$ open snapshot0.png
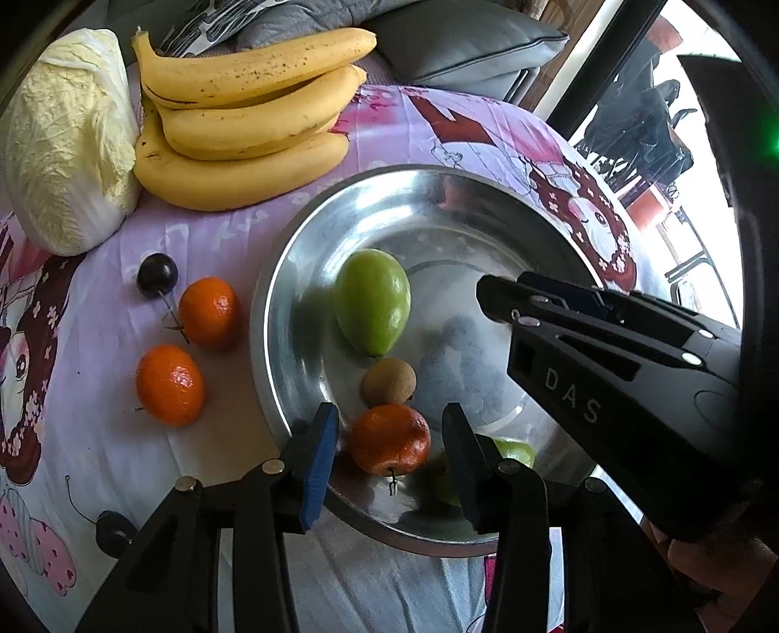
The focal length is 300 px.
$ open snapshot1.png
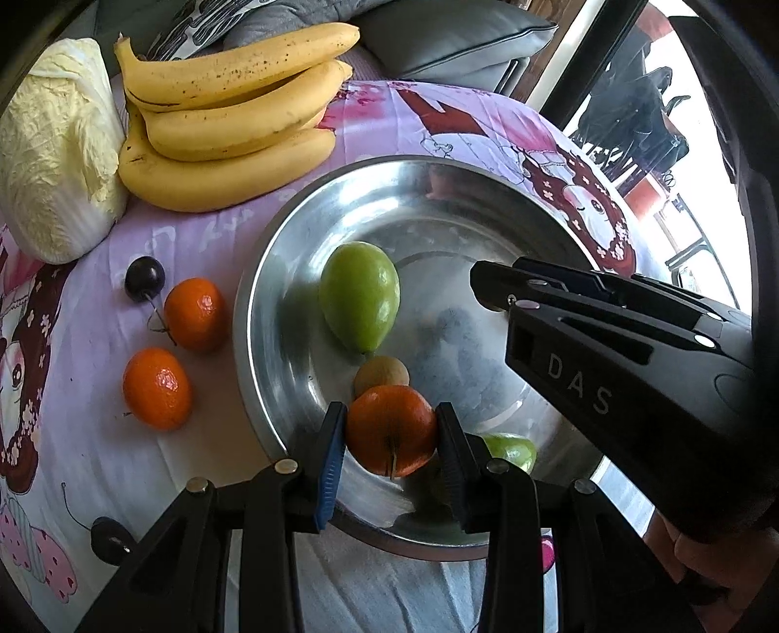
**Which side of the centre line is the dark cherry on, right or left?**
Left.

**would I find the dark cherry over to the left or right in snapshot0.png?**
Left.

